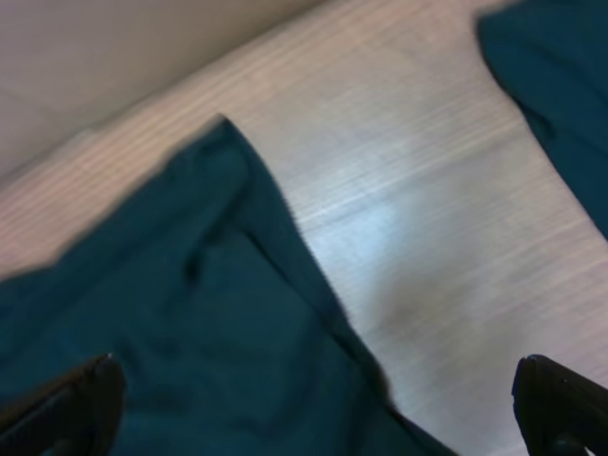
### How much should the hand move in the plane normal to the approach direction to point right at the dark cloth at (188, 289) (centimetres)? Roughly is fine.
10 cm left, 12 cm down

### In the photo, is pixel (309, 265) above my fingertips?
yes

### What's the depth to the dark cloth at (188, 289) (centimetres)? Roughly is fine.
~33 cm

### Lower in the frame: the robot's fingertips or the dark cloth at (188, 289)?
the robot's fingertips

